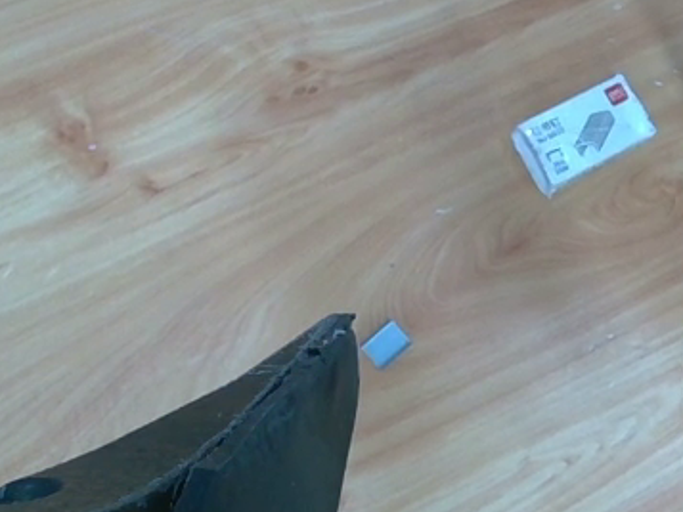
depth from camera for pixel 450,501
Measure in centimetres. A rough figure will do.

34 cm

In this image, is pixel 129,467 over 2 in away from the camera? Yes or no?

yes

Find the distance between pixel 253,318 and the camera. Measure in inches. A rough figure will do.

14 in

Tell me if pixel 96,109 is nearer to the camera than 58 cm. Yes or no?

yes

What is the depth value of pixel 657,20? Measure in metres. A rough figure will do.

0.36 m

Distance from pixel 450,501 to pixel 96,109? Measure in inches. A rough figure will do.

8 in

